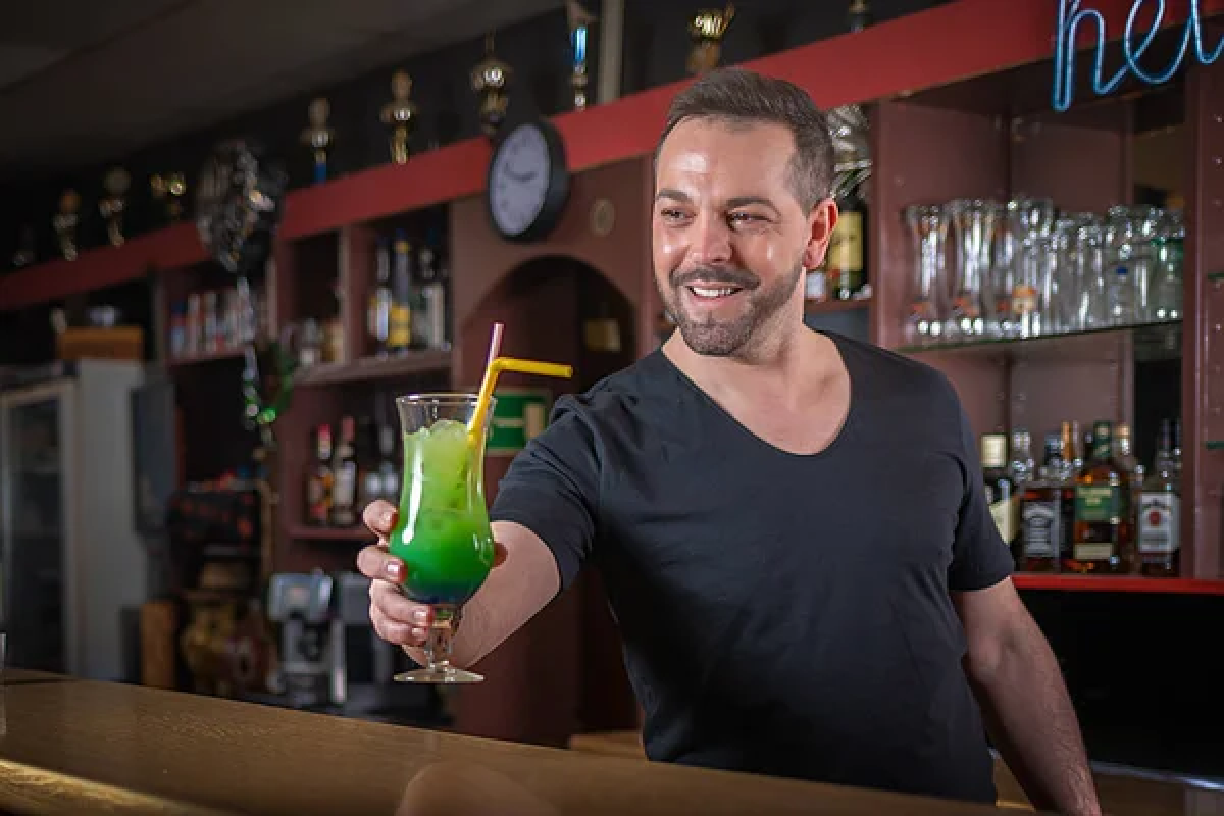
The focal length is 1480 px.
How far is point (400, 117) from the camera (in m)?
5.398
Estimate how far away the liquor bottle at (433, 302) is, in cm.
510.5
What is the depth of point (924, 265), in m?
3.396
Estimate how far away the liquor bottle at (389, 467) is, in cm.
548.4
